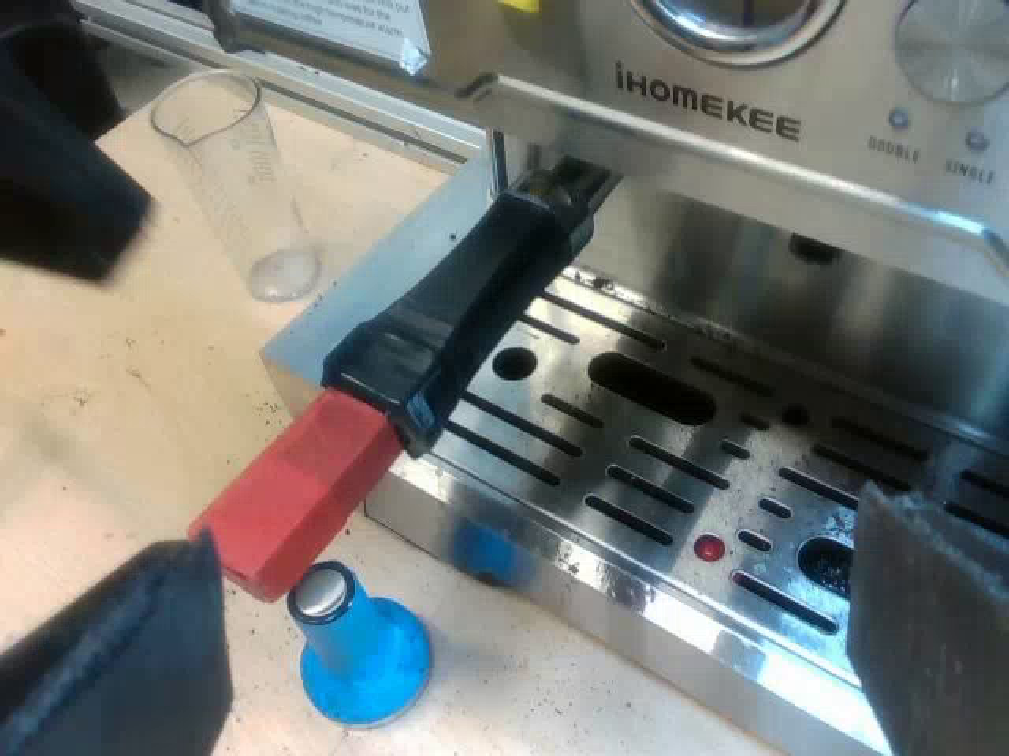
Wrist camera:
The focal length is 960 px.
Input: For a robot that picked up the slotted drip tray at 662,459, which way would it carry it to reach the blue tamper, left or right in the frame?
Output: Left.
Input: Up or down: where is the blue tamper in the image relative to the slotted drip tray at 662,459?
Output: Down.
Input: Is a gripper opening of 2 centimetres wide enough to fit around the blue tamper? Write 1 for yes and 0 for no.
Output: 0
